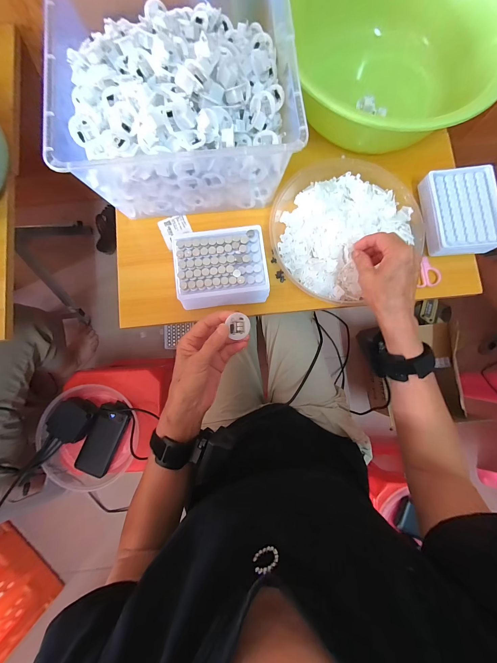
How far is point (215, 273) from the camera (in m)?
0.35
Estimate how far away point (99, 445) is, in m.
0.58
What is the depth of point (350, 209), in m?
0.39
